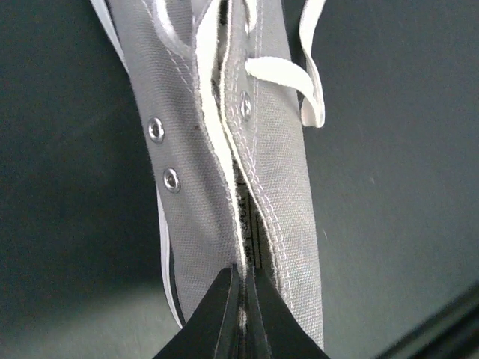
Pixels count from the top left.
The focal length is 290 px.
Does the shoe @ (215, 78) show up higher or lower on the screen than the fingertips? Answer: higher
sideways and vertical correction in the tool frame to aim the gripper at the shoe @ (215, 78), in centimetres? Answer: left by 0.8; up by 6.2
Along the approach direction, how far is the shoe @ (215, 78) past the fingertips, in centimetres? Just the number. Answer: 1.6
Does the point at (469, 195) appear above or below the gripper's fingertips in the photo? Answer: above
